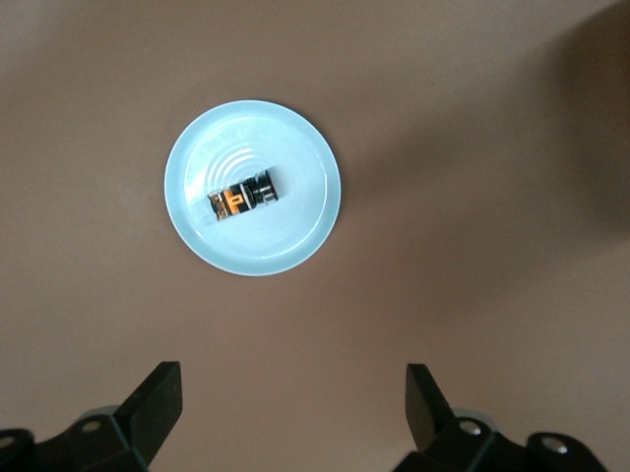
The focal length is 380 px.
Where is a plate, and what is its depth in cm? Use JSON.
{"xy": [243, 138], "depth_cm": 40.0}
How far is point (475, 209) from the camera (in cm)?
43.8
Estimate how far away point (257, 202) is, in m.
0.400
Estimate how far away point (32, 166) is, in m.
0.401
